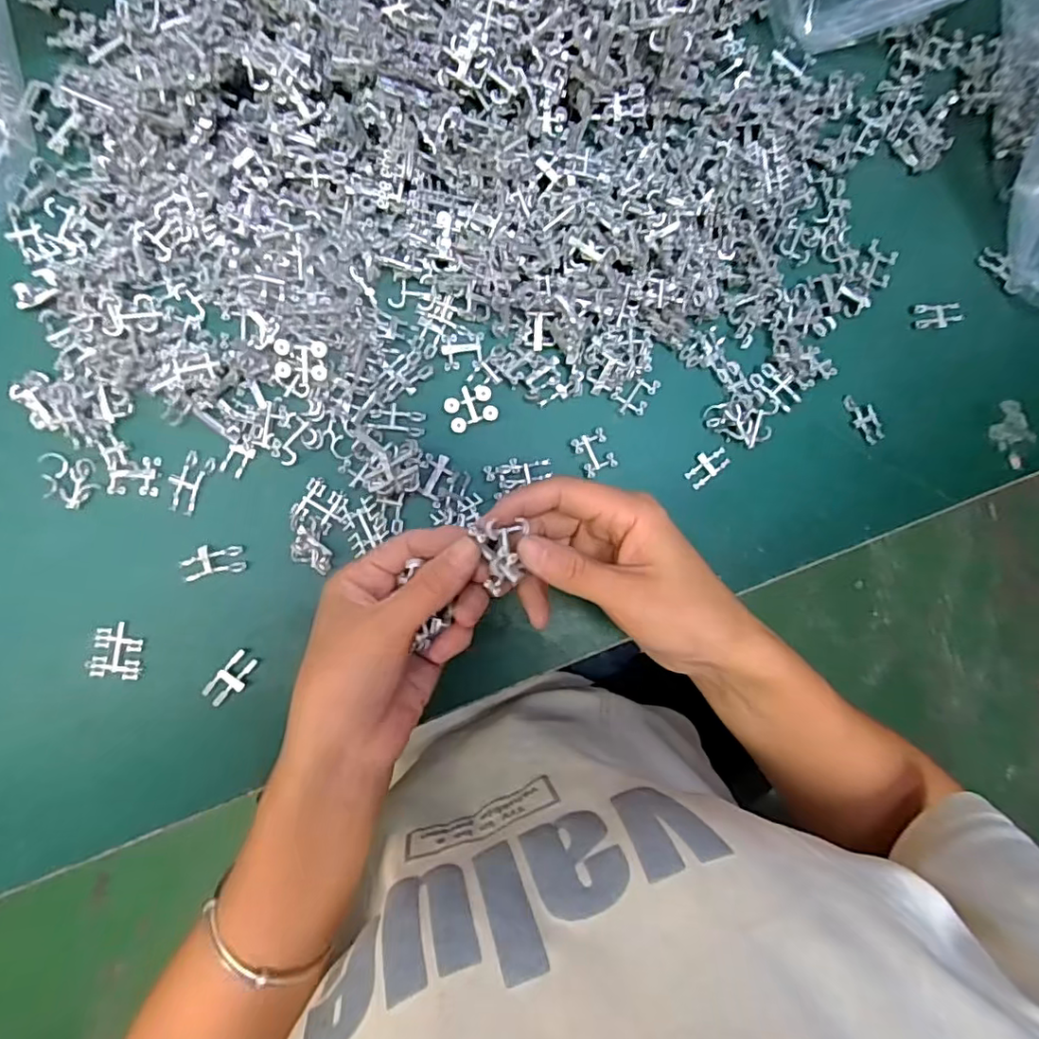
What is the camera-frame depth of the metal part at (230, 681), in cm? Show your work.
Opposite edges: (257, 657), (210, 705)
True span parallel to the image plane ≈ 3.7 cm
Span in pixels = √((257 − 210)² + (705 − 657)²) = 67 px
Focal length ≈ 590 px
Distance = focal length × true span ÷ span in pixels = 590 × 3.7 ÷ 67 = 32.6 cm
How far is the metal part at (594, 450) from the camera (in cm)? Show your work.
Opposite edges: (575, 437), (596, 478)
True span parallel to the image plane ≈ 2.8 cm
Span in pixels = √((596 − 575)² + (478 − 437)²) = 46 px
Distance = focal length × true span ÷ span in pixels = 590 × 2.8 ÷ 46 = 35.9 cm
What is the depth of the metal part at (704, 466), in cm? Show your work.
Opposite edges: (686, 480), (726, 450)
True span parallel to the image plane ≈ 3.1 cm
Span in pixels = √((726 − 686)² + (480 − 450)²) = 50 px
Distance = focal length × true span ÷ span in pixels = 590 × 3.1 ÷ 50 = 36.6 cm
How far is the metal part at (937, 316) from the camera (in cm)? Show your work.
Opposite edges: (910, 316), (963, 314)
True span parallel to the image plane ≈ 3.5 cm
Span in pixels = √((963 − 910)² + (316 − 314)²) = 53 px
Distance = focal length × true span ÷ span in pixels = 590 × 3.5 ÷ 53 = 39.0 cm
